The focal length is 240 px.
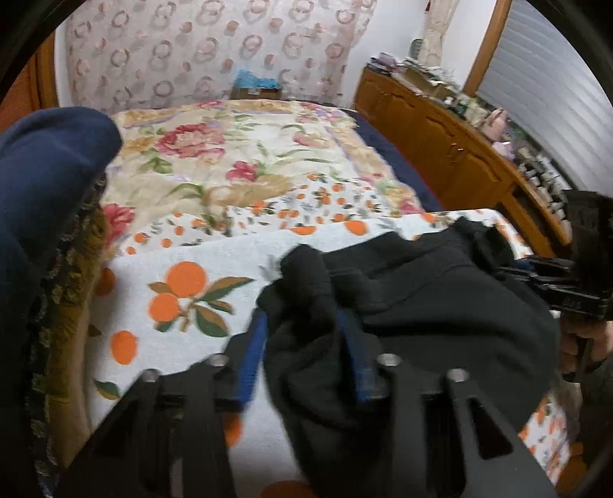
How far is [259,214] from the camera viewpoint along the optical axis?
1.698 feet

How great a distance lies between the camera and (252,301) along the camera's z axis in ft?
0.457

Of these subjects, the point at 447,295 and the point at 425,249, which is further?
the point at 425,249

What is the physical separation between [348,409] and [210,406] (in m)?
0.066

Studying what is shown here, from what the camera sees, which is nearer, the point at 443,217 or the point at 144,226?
the point at 443,217

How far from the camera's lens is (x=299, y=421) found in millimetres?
96

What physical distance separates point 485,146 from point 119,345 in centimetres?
145.1

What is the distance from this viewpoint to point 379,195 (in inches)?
26.92

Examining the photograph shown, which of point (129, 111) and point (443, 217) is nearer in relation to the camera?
point (443, 217)

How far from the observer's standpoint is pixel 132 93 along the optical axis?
1.026 meters

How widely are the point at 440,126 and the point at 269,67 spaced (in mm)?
1246

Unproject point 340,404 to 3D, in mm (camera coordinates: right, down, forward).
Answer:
(17, 70, 94)

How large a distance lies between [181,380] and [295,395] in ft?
0.186

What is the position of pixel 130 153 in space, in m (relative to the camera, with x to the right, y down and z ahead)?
(-0.601, -0.351, 0.595)

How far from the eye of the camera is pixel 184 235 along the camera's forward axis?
430 millimetres

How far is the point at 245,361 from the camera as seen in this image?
3.22 inches

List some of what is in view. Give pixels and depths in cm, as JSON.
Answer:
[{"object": "orange-print cloth", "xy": [184, 249], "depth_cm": 14.7}]

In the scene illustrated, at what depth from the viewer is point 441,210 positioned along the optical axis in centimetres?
74.2
